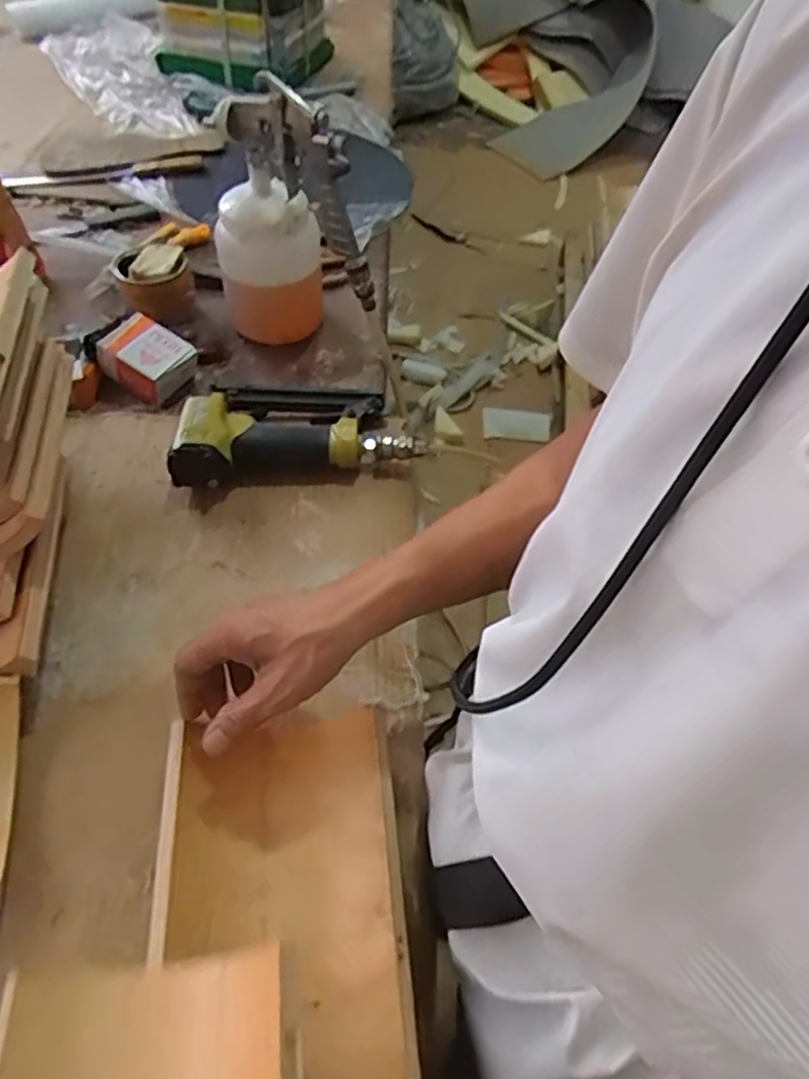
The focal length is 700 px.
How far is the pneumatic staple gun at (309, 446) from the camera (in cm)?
67.3
